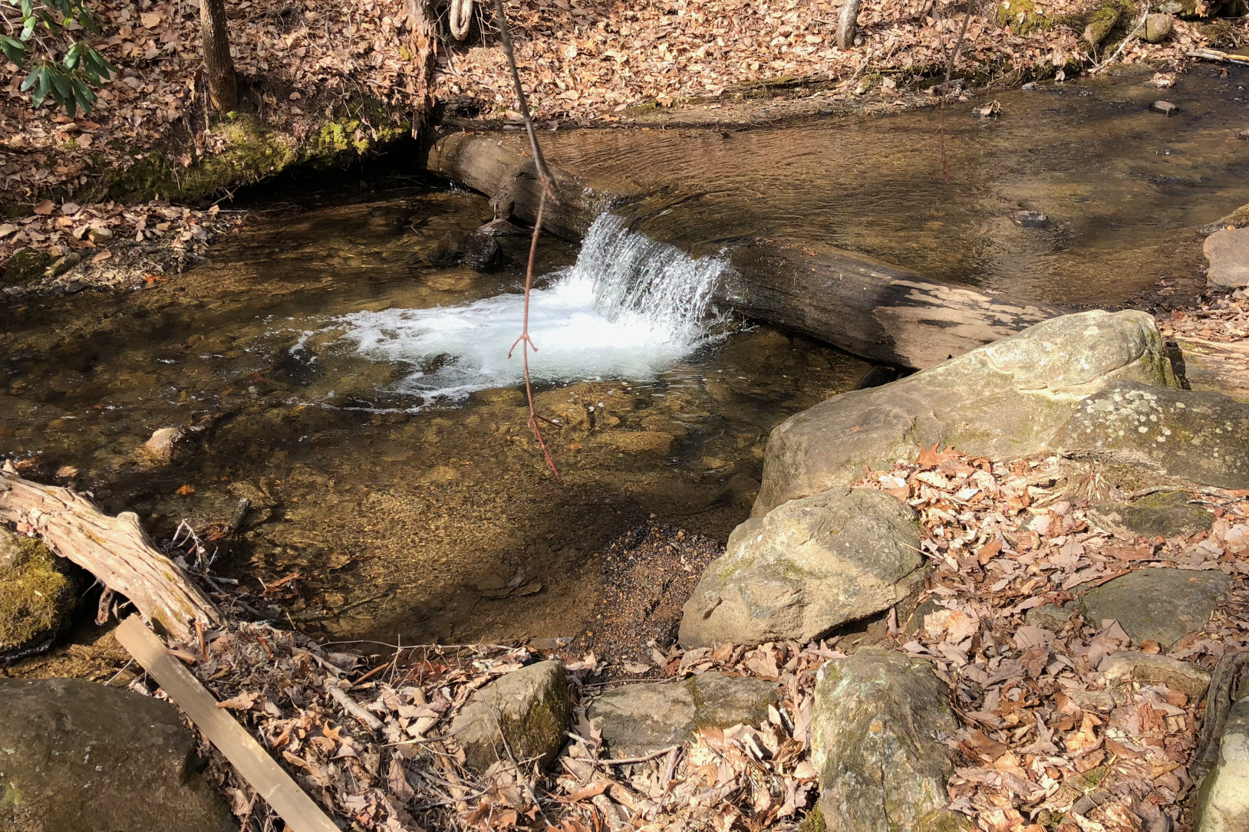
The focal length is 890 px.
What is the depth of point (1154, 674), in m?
2.55
